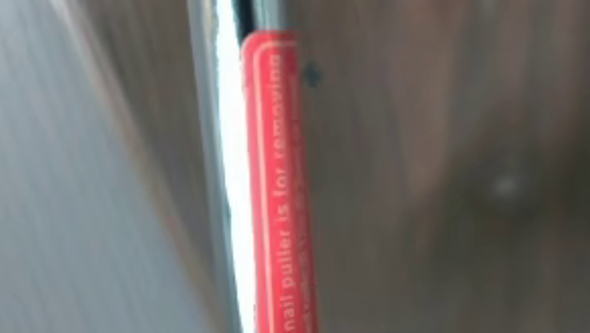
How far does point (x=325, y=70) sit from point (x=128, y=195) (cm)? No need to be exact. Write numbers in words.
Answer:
Six centimetres.
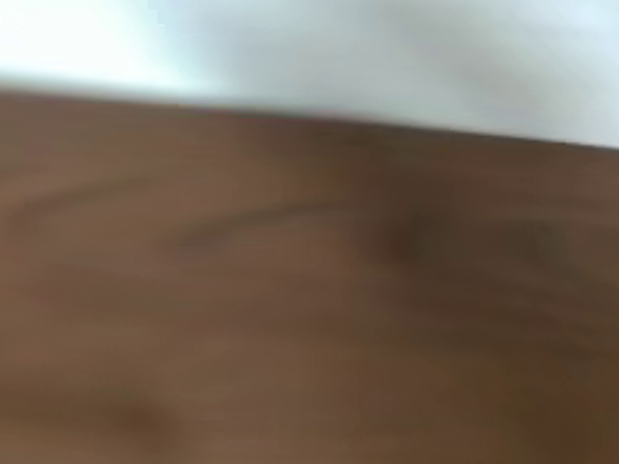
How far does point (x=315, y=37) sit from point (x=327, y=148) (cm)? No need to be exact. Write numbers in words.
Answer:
Ten centimetres.
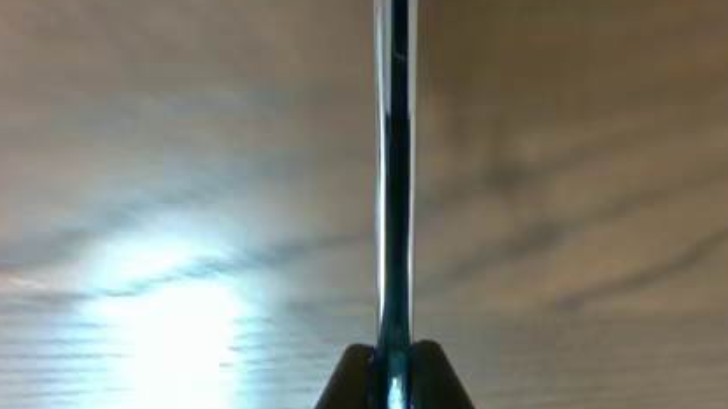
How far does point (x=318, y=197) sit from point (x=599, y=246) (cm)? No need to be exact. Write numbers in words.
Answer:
Eight centimetres.
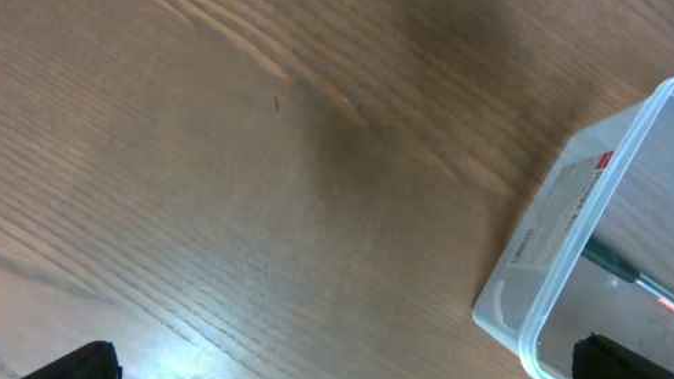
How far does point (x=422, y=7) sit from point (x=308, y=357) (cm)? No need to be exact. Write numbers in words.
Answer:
Twenty-six centimetres.
